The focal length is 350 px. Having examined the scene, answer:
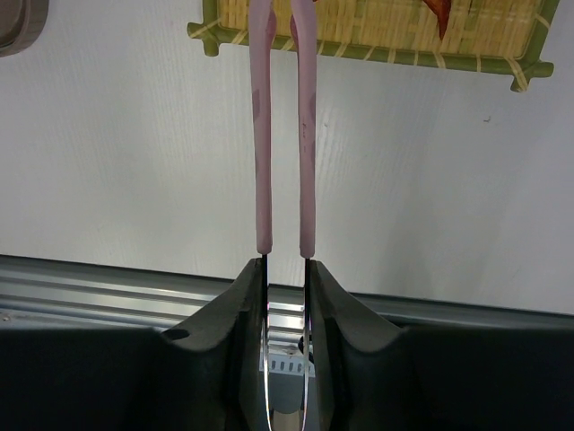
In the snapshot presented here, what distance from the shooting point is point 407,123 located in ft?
0.861

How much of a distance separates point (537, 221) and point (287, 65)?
0.815ft

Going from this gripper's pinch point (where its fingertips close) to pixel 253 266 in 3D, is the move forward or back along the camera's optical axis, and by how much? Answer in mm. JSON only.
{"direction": "back", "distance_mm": 18}

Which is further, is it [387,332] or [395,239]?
[395,239]

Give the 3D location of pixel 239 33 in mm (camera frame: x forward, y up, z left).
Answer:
(218, 116, 32)

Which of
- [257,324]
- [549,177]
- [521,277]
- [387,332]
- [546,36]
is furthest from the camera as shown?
[521,277]

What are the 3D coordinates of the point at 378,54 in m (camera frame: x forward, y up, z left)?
(0.228, 0.108, -0.057)

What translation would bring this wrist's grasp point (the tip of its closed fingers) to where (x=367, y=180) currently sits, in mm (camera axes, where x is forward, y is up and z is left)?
(142, 51, -65)

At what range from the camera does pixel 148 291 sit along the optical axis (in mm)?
385

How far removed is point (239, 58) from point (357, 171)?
12.5cm

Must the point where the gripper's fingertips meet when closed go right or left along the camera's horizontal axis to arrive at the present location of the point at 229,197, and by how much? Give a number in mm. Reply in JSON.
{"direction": "left", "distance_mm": 52}

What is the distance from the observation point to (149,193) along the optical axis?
0.314 metres

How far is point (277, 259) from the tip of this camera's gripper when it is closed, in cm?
19.9

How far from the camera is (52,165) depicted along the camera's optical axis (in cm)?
30.5

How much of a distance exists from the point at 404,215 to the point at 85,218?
0.980 feet

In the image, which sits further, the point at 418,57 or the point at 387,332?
the point at 418,57

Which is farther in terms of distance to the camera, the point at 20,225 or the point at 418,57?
the point at 20,225

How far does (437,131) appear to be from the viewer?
26.4 cm

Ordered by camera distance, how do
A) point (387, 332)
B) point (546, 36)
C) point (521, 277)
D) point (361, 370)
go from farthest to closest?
point (521, 277) → point (546, 36) → point (387, 332) → point (361, 370)

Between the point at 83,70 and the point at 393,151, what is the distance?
241mm

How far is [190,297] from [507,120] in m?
0.337

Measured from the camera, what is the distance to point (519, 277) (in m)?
0.337

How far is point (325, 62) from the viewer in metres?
0.243

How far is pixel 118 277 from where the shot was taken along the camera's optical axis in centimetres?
37.7

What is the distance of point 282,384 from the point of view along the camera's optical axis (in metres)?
0.452

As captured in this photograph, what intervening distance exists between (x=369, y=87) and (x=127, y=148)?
0.200 metres

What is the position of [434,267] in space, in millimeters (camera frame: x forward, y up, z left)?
(337, -46, -139)
